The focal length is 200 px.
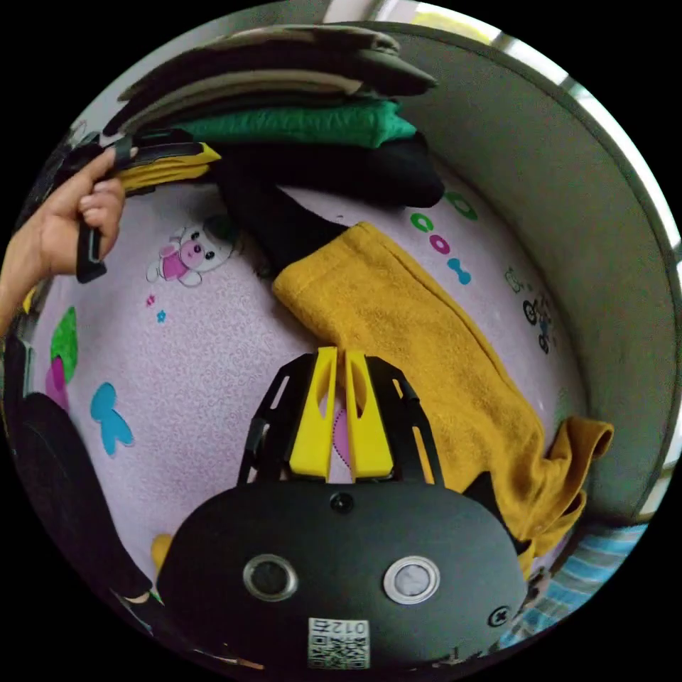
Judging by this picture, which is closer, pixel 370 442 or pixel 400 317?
pixel 370 442

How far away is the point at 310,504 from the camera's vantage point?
4.3 cm

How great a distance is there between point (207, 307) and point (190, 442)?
126 millimetres

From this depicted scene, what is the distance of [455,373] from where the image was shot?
0.618ft

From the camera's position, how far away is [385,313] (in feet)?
0.584

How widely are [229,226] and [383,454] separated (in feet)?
0.857

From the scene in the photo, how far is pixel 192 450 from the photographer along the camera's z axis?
0.440ft

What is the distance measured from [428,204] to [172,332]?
1.075 ft

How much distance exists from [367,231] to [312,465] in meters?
0.210

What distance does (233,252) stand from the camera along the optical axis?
0.180 m

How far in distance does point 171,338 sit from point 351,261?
7.44 inches

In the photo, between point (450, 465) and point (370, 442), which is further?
point (450, 465)

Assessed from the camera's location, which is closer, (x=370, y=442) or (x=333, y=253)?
(x=370, y=442)

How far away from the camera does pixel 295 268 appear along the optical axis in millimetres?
156

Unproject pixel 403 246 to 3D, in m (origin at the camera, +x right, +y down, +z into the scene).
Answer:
(0.077, -0.125, 0.221)

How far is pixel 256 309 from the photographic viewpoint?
0.564 feet

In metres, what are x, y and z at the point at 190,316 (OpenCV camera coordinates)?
(-0.144, -0.030, 0.157)

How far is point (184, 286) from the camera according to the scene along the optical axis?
0.529ft

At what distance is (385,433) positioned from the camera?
69 millimetres

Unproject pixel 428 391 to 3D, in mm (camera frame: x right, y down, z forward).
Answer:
(81, 41, 175)

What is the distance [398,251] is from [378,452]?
197mm
